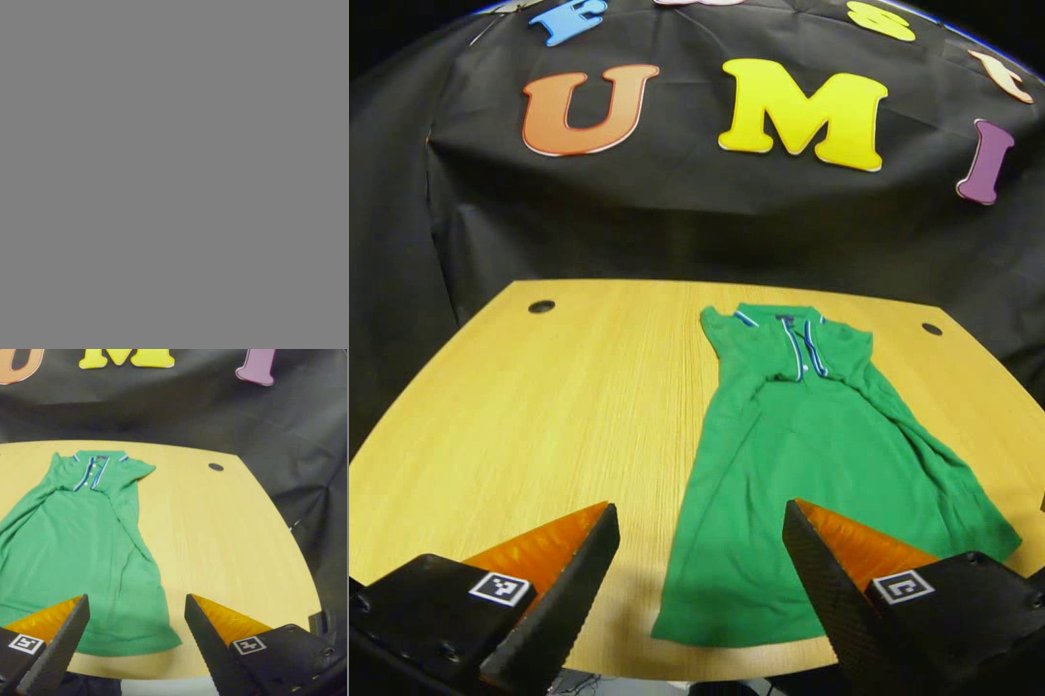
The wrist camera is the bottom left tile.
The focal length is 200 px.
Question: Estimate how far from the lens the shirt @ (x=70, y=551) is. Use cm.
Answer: 29.0 cm

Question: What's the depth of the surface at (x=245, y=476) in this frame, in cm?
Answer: 62.5 cm

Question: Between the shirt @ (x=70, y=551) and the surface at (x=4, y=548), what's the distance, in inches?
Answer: 5.2 in

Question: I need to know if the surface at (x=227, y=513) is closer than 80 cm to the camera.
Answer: Yes

